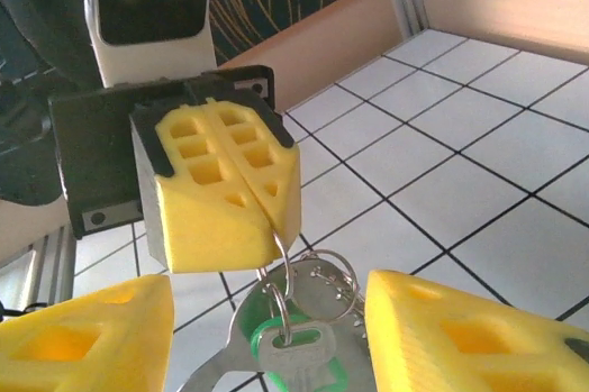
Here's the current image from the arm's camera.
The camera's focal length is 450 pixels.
Please find the distance between the keys at 282,344 and the gripper's fingertips.
=> 5.0 cm
